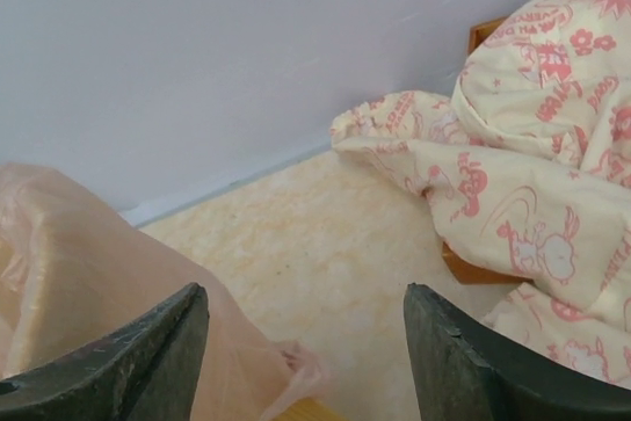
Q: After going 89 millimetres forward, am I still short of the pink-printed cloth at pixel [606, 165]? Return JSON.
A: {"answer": true}
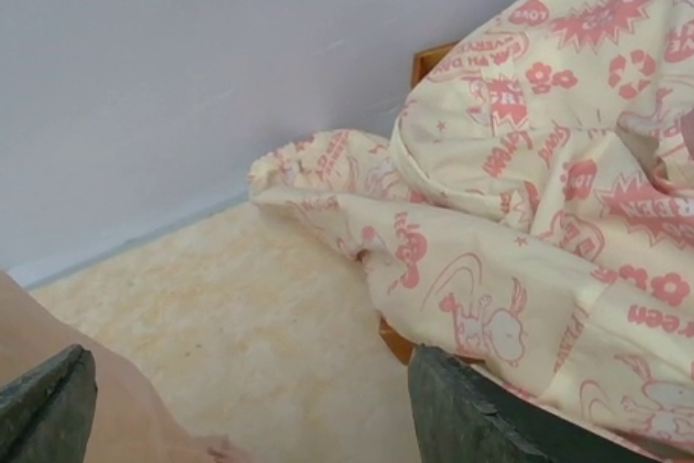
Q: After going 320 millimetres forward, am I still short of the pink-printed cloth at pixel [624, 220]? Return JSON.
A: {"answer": false}
